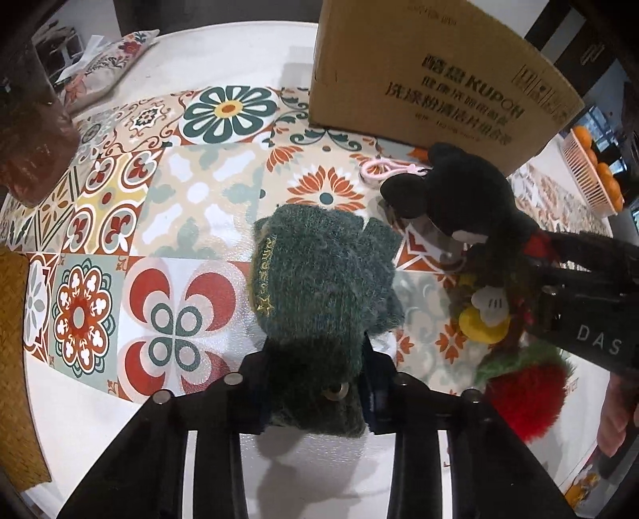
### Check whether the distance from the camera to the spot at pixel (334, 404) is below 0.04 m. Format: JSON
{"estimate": false}

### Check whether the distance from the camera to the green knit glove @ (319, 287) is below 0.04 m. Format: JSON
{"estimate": false}

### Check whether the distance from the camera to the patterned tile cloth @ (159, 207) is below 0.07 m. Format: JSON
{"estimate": false}

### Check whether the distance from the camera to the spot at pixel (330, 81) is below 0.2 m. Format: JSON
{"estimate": true}

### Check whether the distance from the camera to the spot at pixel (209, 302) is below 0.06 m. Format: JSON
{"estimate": false}

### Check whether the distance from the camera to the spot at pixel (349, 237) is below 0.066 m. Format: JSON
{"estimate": false}

